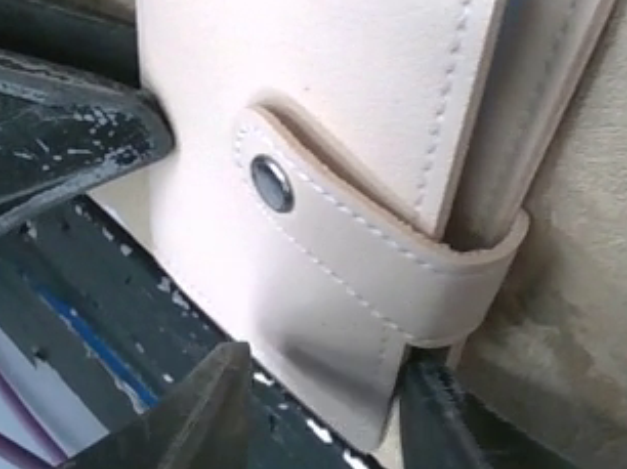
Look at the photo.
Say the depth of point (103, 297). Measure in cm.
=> Measured from the camera, point (103, 297) is 25.9 centimetres away.
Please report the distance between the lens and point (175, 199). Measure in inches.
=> In this image, the depth of point (175, 199) is roughly 6.5 inches.
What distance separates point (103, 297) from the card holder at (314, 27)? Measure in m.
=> From point (103, 297) to the card holder at (314, 27) it is 0.173 metres.
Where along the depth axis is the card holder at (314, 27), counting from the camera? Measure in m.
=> Looking through the camera, the card holder at (314, 27) is about 0.107 metres away.
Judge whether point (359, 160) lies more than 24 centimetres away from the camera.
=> no
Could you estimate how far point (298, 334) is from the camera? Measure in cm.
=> The z-distance from the camera to point (298, 334) is 14.6 centimetres.
